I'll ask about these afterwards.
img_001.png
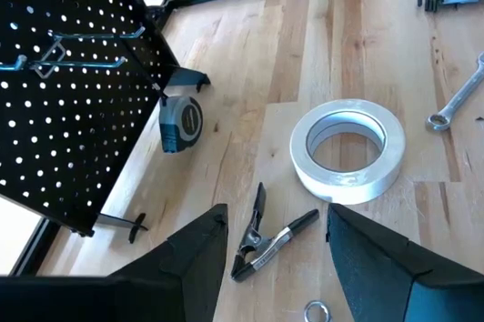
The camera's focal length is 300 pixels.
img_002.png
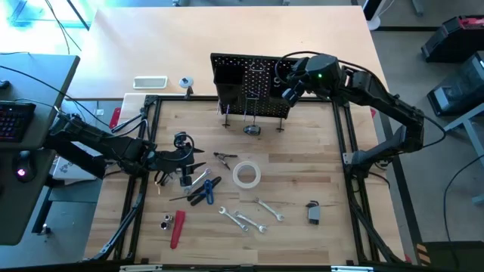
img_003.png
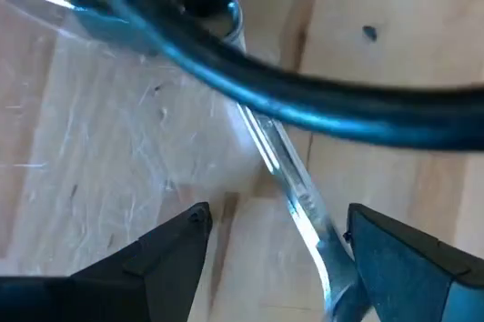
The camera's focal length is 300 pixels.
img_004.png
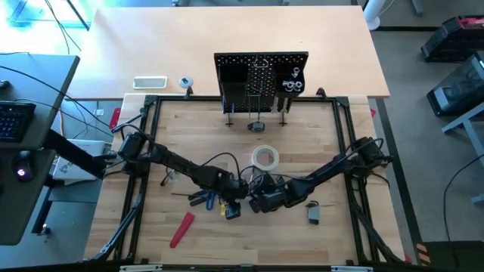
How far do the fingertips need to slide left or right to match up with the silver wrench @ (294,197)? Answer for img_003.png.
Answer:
0.005 meters right
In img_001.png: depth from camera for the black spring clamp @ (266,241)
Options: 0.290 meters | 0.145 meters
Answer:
0.290 meters
